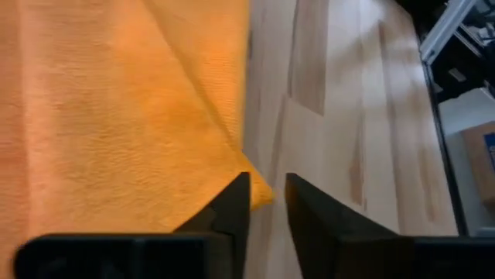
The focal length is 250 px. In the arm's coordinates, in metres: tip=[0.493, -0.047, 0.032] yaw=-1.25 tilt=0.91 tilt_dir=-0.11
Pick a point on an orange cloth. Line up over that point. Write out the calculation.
Orange cloth: at (122, 68)
Spot straight below the gripper: (232, 204)
Error right in the image ≈ -0.071 m
Error up in the image ≈ 0.065 m
Image right, in the arm's axes = (cos(yaw), sin(yaw)) = (cos(-1.25), sin(-1.25)) = (0.315, -0.949)
Image up, in the arm's axes = (-sin(yaw), cos(yaw)) = (0.949, 0.315)
Move = error right · image right + error up · image up = -0.071 · (0.315, -0.949) + 0.065 · (0.949, 0.315) = (0.039, 0.088) m
Target = tip + move = (0.493, -0.047) + (0.039, 0.088) = (0.532, 0.041) m
Distance to move = √(0.039² + 0.088²) = 0.096 m
Already lined up (within 0.02 m)? 0.096 ≥ 0.02, so no
